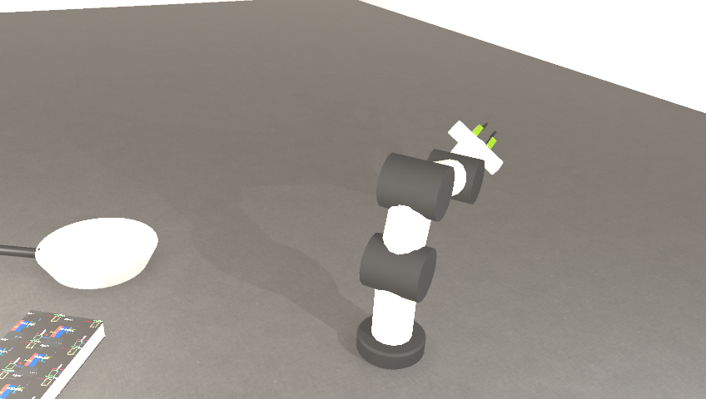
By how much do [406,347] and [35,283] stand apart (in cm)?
75.6

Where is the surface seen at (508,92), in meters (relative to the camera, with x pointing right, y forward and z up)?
(0.642, 2.655, 0.443)

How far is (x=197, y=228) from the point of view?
4.987ft

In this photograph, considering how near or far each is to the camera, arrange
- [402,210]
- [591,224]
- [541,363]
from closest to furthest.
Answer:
[402,210] → [541,363] → [591,224]

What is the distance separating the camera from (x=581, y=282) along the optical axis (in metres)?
1.405

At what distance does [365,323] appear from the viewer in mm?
1175

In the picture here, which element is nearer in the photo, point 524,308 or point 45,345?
point 45,345

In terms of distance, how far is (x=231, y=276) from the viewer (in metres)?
1.349

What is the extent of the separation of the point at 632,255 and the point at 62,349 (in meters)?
1.238

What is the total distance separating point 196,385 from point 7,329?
15.14 inches

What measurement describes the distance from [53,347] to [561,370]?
2.878 ft

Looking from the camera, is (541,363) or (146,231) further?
(146,231)

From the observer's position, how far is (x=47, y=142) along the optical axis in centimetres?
192.3

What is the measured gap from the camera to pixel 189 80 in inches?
100.78

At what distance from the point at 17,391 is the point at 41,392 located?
3.6 cm

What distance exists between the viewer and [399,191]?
1036mm

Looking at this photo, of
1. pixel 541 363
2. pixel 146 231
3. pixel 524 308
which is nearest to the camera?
pixel 541 363

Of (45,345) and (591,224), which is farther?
(591,224)

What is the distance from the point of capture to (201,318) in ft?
3.993

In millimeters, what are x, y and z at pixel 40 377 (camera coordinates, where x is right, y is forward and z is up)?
(-492, 1010, -281)

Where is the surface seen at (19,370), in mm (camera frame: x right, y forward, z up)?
(-531, 1022, -273)

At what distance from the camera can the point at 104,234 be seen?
56.84 inches

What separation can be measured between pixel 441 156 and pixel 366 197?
0.444 meters
